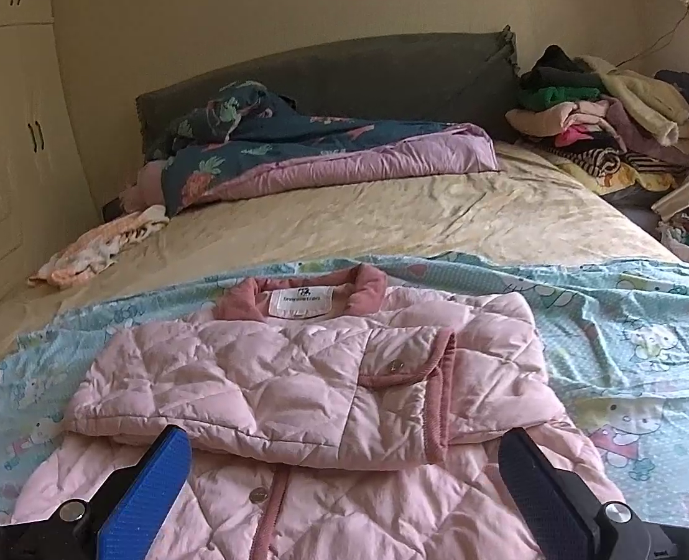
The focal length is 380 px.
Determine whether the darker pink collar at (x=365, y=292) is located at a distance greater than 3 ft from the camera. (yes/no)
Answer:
No
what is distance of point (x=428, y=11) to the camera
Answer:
5.7 ft
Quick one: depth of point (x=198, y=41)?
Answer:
6.2 ft
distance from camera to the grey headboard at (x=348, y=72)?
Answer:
5.9 ft
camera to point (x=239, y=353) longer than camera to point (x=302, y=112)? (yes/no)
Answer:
No
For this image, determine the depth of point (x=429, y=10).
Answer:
5.7 ft
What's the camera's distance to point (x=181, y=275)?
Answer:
2.5 ft
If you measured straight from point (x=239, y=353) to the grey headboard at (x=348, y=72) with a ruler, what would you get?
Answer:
6.1 ft
